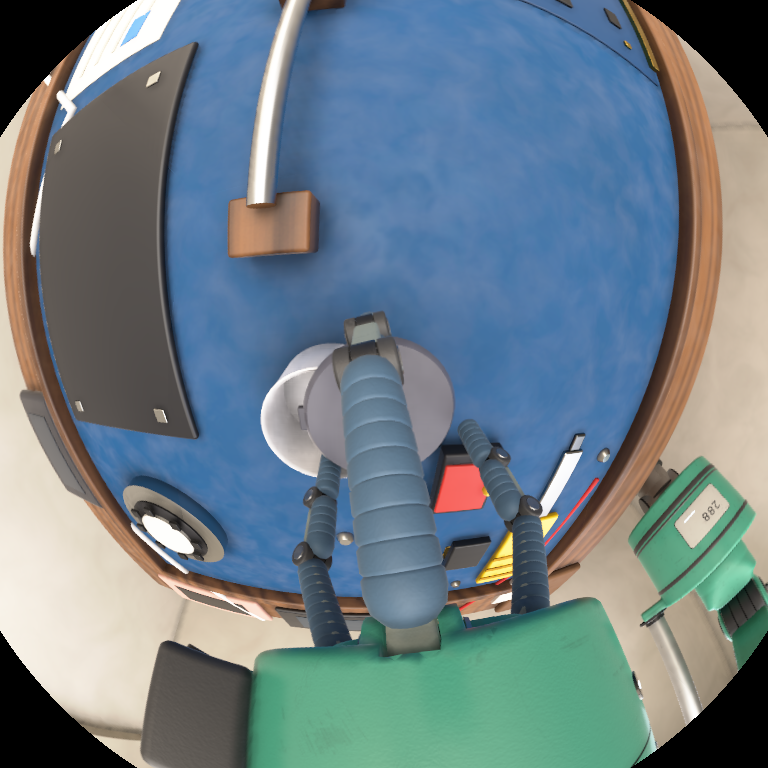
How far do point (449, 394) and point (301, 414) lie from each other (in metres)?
0.093

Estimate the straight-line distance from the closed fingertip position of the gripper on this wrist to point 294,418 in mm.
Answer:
103

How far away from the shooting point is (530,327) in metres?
0.214

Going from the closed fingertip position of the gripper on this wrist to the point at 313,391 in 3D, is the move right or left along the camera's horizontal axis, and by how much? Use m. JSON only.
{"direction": "left", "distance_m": 0.046}

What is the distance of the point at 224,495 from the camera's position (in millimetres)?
284

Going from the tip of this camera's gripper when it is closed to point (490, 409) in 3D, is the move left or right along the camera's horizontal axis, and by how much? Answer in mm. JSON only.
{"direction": "right", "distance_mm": 96}

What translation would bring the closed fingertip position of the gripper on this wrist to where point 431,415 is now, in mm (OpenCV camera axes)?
(25, 0, -3)

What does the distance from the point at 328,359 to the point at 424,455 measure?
0.299 ft

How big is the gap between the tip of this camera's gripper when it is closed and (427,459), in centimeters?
11.7

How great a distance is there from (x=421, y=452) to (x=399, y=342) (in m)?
0.077

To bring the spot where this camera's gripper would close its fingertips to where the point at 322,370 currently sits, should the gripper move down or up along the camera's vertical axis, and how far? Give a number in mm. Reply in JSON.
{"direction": "up", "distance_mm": 28}

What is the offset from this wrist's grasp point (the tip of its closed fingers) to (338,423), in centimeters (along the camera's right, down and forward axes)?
(-3.3, 0.4, -0.9)

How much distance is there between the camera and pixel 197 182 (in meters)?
0.142

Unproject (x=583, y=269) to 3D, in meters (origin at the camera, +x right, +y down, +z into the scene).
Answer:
(0.183, -0.105, 0.191)

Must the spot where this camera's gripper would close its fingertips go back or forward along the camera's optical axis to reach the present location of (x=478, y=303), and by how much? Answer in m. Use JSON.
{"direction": "forward", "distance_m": 0.029}

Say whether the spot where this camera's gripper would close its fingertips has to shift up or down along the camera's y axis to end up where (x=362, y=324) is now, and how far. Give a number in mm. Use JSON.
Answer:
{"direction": "up", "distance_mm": 44}

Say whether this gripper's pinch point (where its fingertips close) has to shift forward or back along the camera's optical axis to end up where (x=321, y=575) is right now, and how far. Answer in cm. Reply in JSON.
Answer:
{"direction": "back", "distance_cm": 6.7}

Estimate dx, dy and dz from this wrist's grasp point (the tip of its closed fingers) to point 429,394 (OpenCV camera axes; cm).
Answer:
(2.3, -1.4, -0.8)

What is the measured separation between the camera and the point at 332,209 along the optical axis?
16.7 centimetres

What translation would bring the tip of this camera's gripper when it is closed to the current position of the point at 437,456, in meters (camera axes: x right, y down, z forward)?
(0.049, 0.053, 0.094)
